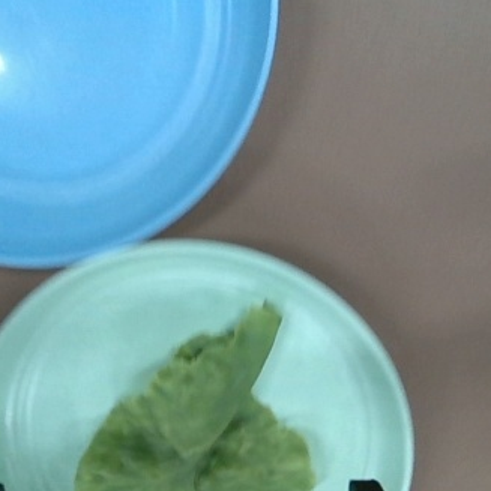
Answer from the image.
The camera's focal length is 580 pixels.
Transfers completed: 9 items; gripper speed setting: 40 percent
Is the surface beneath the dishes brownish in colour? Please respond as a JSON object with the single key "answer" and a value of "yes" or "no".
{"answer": "yes"}
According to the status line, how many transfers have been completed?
9 items
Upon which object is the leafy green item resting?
On the pale green plate
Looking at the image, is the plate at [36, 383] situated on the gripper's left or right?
Left
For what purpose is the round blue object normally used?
It is normally used for holding or serving food.
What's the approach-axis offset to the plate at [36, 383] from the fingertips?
11.2 centimeters
